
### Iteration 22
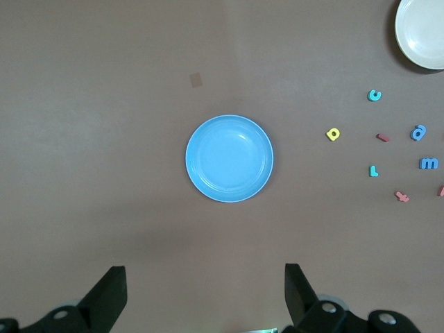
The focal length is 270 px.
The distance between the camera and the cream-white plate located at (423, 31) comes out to 580 millimetres.
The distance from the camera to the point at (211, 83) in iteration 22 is 607 millimetres.

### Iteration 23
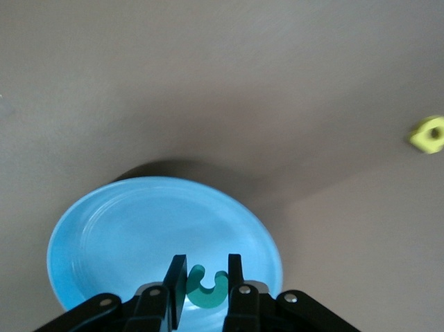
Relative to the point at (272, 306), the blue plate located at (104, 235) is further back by 121 millimetres.
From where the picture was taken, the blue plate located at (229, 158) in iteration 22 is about 621 millimetres away.
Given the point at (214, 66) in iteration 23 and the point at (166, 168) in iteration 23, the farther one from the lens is the point at (166, 168) in iteration 23.
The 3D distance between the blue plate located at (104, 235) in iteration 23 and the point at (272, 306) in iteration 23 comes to 174 millimetres.
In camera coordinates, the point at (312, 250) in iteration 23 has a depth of 251 millimetres.
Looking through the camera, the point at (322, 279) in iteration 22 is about 666 millimetres away.
